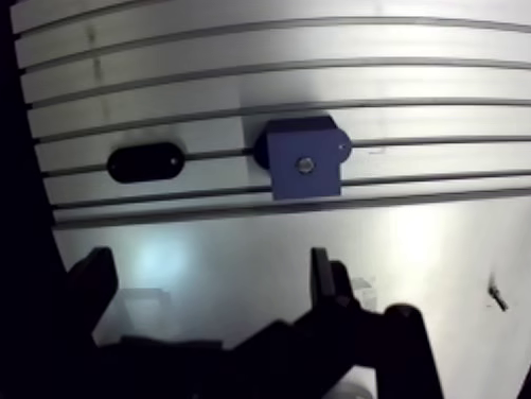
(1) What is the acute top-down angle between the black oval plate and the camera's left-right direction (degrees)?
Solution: Roughly 3 deg.
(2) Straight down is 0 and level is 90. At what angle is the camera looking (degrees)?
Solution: Roughly 21 deg.
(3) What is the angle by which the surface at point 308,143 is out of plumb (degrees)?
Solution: Roughly 87 deg.
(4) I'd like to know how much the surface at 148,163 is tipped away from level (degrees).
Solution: Roughly 13 deg.
